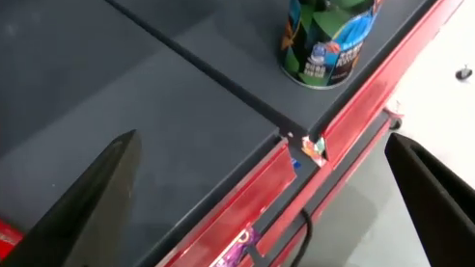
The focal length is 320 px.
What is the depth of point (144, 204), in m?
0.215
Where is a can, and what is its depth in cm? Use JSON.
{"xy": [335, 3], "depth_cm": 20.9}
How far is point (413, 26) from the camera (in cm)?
31.9
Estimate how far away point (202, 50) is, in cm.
29.1
